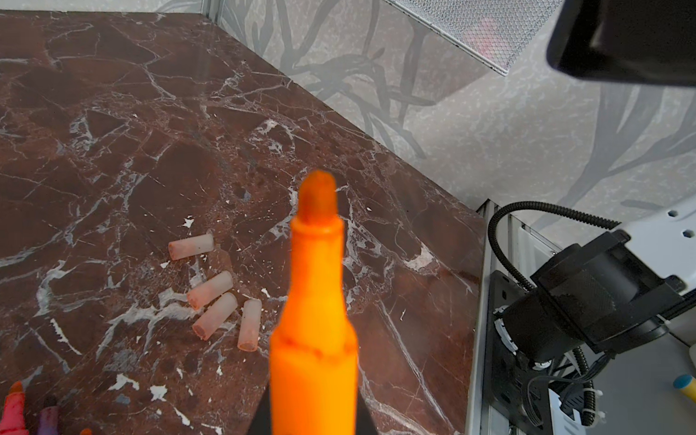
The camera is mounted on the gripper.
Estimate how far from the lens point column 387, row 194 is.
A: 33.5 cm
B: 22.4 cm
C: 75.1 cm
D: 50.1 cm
D
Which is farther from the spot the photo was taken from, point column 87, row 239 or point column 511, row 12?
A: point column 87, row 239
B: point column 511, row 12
B
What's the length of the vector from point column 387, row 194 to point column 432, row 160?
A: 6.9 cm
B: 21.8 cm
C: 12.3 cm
B
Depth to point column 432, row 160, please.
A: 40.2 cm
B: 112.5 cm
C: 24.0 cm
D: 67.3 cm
D
